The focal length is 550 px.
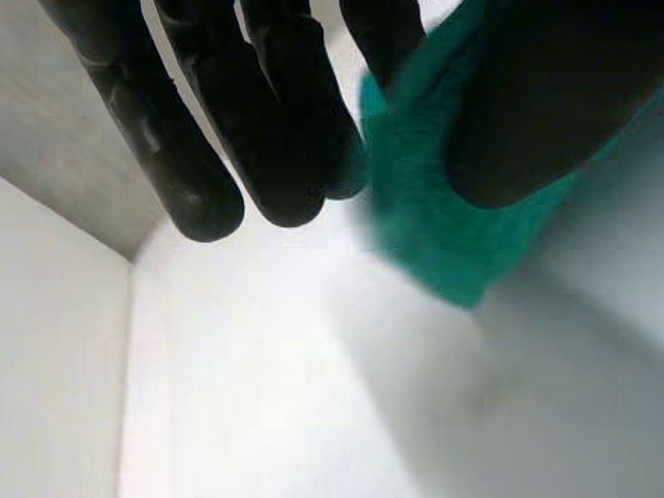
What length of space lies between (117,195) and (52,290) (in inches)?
7.54

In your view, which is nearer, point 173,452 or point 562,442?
point 562,442

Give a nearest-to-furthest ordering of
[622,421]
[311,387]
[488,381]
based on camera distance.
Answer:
[622,421] < [488,381] < [311,387]

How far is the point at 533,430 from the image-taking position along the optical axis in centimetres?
20.6

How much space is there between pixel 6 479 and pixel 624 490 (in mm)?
370

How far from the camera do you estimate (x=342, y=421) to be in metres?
0.281

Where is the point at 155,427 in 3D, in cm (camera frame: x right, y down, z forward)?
(-13.4, 13.6, 42.6)

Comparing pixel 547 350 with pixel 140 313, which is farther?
pixel 140 313

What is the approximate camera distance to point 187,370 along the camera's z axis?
0.441 metres

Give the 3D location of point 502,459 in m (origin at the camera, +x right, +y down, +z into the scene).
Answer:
(0.065, 0.080, 0.208)

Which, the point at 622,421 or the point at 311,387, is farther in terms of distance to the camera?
the point at 311,387

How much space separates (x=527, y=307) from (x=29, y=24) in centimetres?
62.7

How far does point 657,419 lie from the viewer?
0.178 metres

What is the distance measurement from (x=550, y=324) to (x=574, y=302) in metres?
0.013

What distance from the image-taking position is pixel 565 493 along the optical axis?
0.186 metres

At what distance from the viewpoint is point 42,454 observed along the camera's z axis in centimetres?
40.2

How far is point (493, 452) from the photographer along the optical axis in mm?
212

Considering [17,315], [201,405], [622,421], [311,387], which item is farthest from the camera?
[17,315]

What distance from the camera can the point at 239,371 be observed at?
15.13 inches

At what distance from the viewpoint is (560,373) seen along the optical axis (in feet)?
0.693

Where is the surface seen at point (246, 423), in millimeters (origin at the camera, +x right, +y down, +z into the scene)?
(-52, 107, 341)

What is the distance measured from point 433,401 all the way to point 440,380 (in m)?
0.010

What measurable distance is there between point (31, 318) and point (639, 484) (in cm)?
49.9
